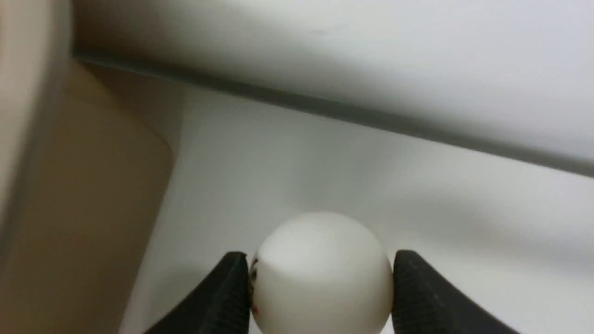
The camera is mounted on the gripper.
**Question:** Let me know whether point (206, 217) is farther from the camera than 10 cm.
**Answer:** yep

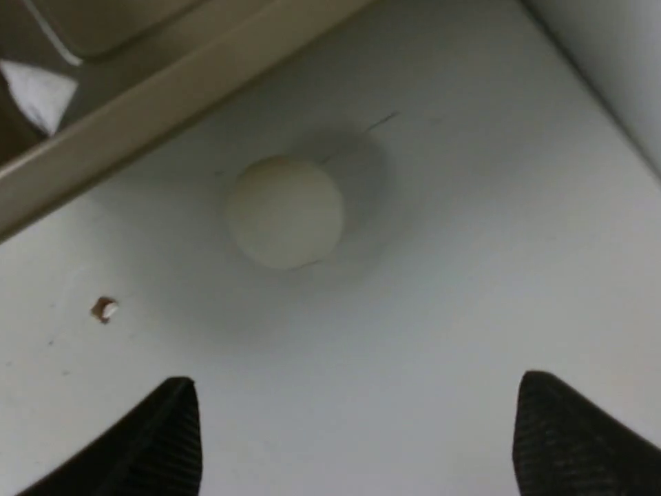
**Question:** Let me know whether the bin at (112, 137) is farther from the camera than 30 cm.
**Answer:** nope

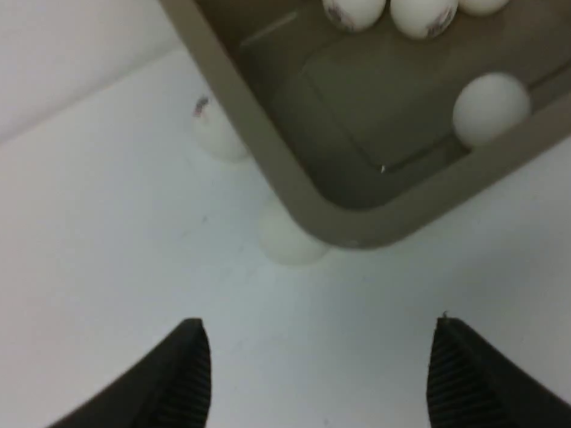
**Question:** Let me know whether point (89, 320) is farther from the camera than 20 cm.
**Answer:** yep

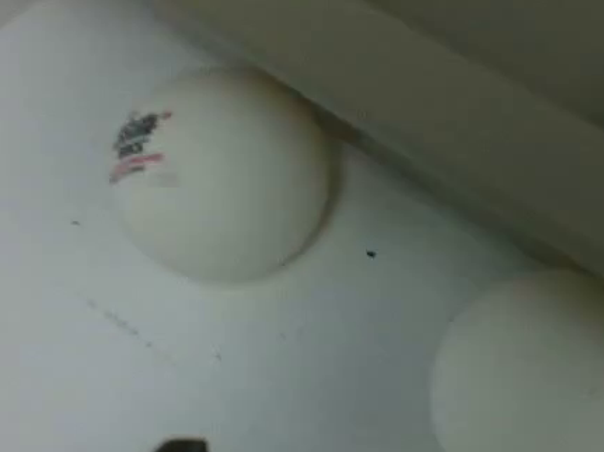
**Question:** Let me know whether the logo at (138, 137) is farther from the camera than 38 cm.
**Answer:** nope

